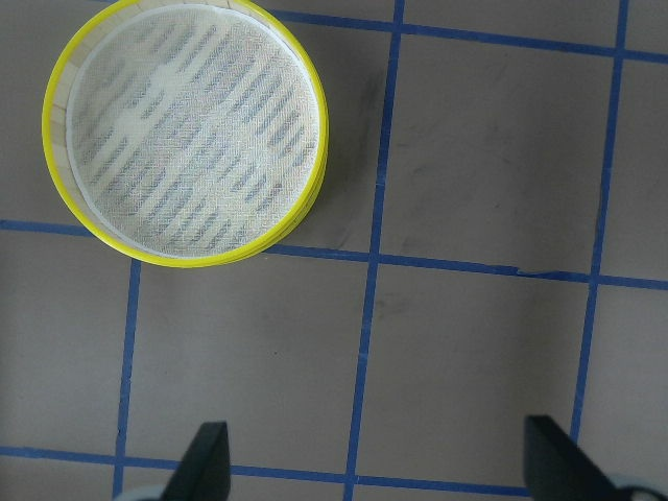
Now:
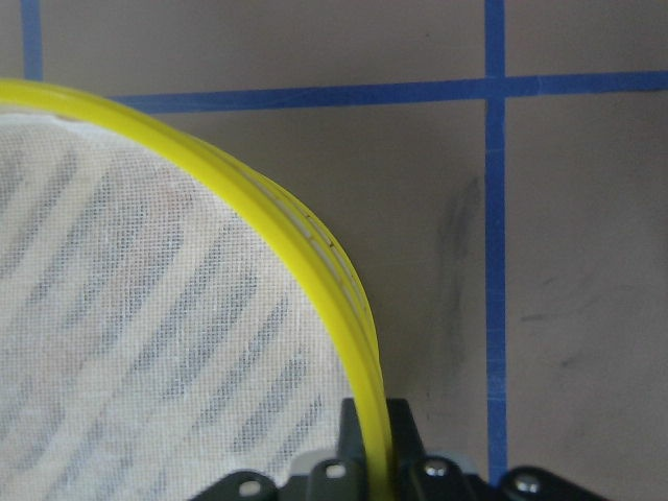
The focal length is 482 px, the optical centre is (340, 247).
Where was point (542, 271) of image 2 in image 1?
[409, 122]
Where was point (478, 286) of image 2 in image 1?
[377, 125]
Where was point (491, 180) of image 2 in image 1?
[389, 73]
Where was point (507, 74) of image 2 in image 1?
[403, 22]
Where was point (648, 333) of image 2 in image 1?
[458, 160]
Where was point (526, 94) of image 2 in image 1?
[411, 33]
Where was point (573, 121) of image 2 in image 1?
[432, 49]
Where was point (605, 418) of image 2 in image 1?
[433, 201]
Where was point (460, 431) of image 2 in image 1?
[360, 200]
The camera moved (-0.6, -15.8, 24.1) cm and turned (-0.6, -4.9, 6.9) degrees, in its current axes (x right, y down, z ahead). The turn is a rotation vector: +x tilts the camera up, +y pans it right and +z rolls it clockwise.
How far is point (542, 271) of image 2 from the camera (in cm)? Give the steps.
Match in image 1: (409, 122)
Lens distortion: small
With the camera's turn undone = (409, 122) rotated by (0.6, 4.9, -6.9) degrees = (436, 105)
Disparity in y = 105 - 271 = -166 px
Pixels from centre = 105 - 247 = -142 px
Depth = (focal length * move down - pixels from centre * move ahead) / disparity = (482 * (-15.8) - (-142) * 24.1) / (-166) = (-7615.6 - (-3422.2)) / (-166) = -4193.4 / (-166) = 25.3 cm
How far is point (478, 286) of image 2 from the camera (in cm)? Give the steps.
Match in image 1: (377, 125)
Lens distortion: small
With the camera's turn undone = (377, 125) rotated by (0.6, 4.9, -6.9) degrees = (403, 112)
Disparity in y = 112 - 286 = -174 px
Pixels from centre = 112 - 247 = -135 px
Depth = (focal length * move down - pixels from centre * move ahead) / disparity = (482 * (-15.8) - (-135) * 24.1) / (-174) = (-7615.6 - (-3253.5)) / (-174) = -4362.1 / (-174) = 25.1 cm
